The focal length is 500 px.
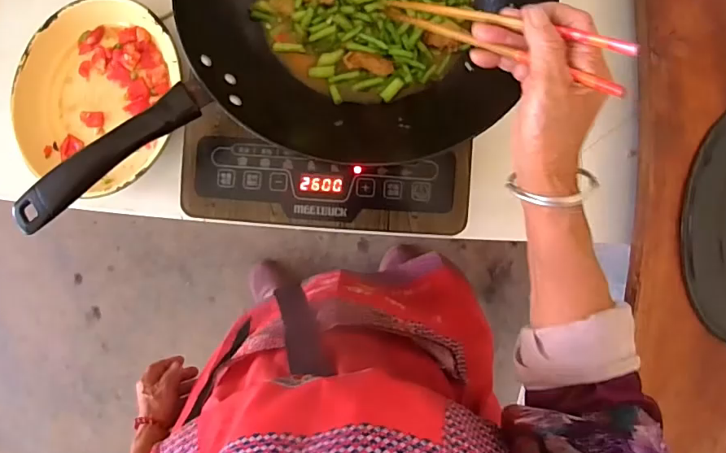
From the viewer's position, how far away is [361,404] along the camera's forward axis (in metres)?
0.260

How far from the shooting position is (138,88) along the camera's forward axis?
1.662 feet

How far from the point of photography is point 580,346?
0.299m

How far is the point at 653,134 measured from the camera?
0.464 meters

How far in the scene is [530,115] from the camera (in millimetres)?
290

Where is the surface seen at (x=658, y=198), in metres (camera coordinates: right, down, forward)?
(0.312, -0.022, 0.464)

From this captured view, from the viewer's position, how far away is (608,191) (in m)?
0.547

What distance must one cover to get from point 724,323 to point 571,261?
340 mm

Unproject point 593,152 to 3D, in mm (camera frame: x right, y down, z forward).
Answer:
(274, -82, 547)

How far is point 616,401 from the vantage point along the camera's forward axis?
0.287 m

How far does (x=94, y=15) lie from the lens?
503mm

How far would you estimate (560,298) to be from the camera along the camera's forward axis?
0.315 metres

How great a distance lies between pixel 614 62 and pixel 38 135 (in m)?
0.703

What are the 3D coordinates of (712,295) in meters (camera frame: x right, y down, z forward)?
(0.390, 0.088, 0.458)
